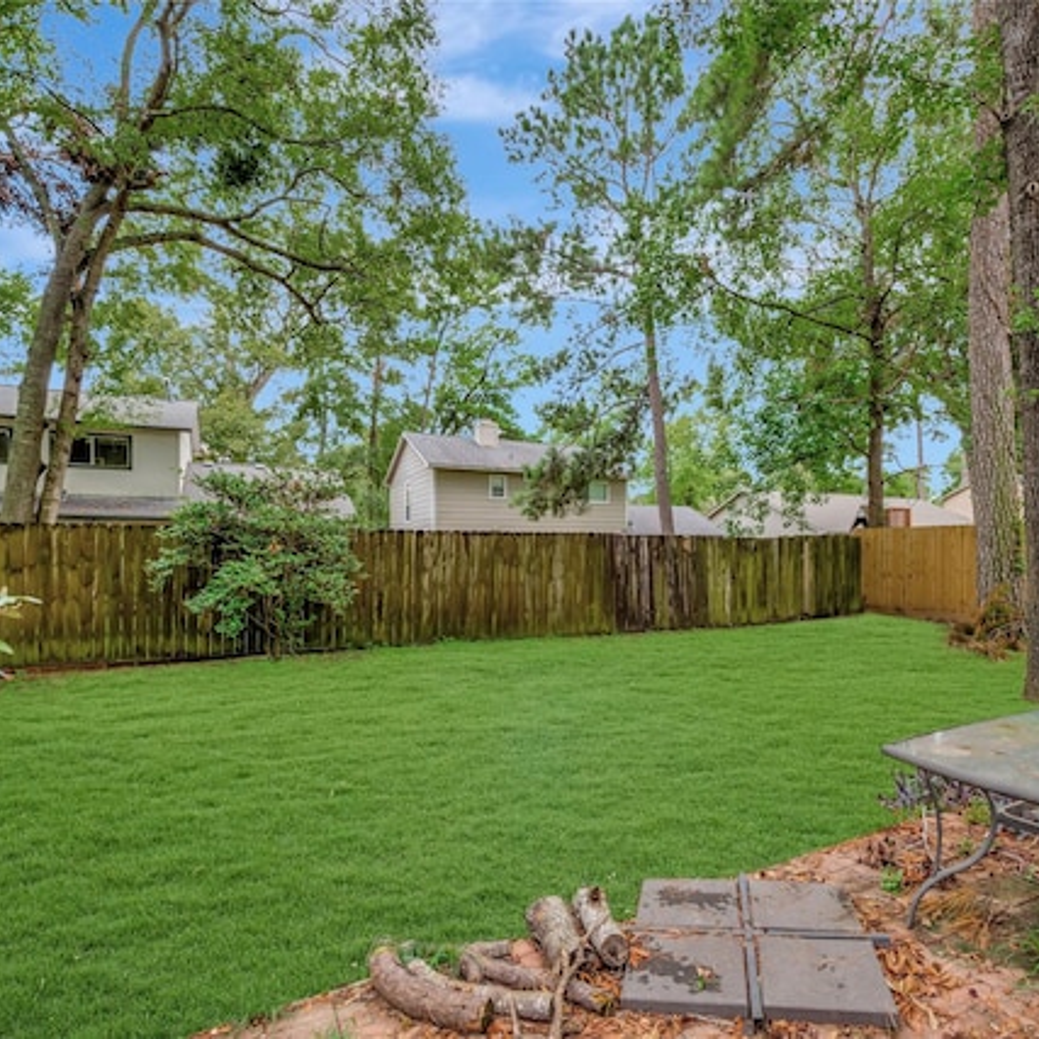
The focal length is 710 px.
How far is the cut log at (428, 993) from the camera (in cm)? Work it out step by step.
Edges: (367, 962), (488, 1025)
True size ≈ 32.1 cm
Size in pixels = √((488 - 367)² + (1025 - 962)²) = 136 px
Distance = focal length · true size / size in pixels = 710 · 32.1 / 136 = 167.6 cm
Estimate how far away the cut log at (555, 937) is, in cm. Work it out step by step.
Edges: (539, 897), (573, 964)
True size ≈ 20.4 cm
Size in pixels = √((573 - 539)² + (964 - 897)²) = 75 px
Distance = focal length · true size / size in pixels = 710 · 20.4 / 75 = 193.1 cm
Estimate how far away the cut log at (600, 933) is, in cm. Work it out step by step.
Edges: (581, 886), (623, 970)
True size ≈ 24.6 cm
Size in pixels = √((623 - 581)² + (970 - 886)²) = 94 px
Distance = focal length · true size / size in pixels = 710 · 24.6 / 94 = 185.8 cm
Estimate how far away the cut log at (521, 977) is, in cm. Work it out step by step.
Edges: (459, 959), (612, 997)
True size ≈ 39.6 cm
Size in pixels = √((612 - 459)² + (997 - 959)²) = 158 px
Distance = focal length · true size / size in pixels = 710 · 39.6 / 158 = 177.9 cm
